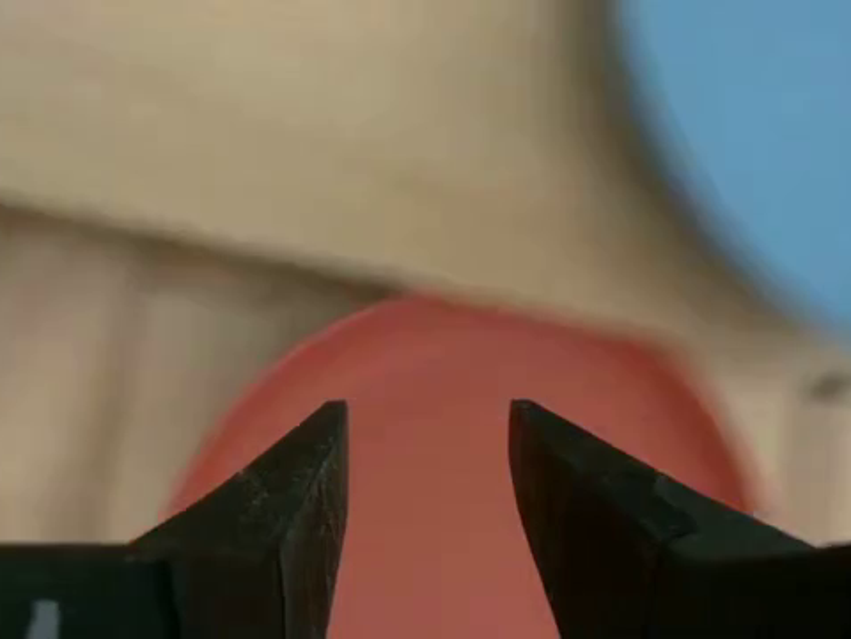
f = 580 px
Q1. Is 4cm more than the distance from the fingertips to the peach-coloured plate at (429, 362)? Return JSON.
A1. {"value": false}

